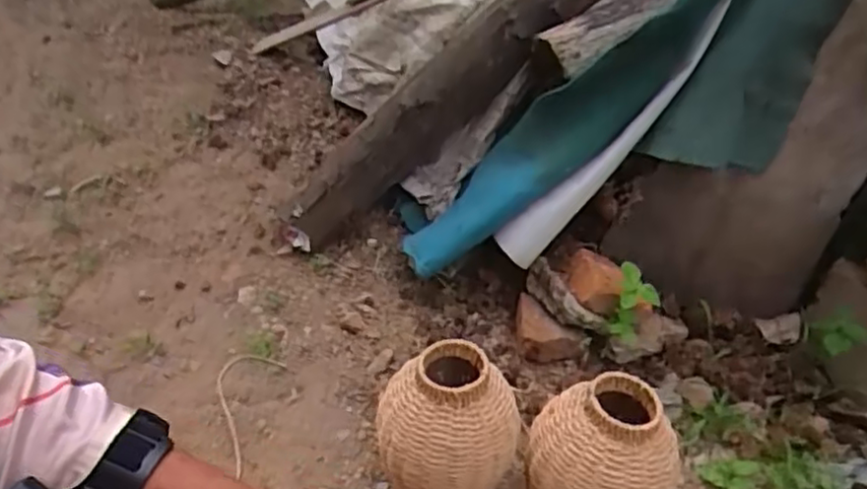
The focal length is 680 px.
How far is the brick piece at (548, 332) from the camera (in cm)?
120.2
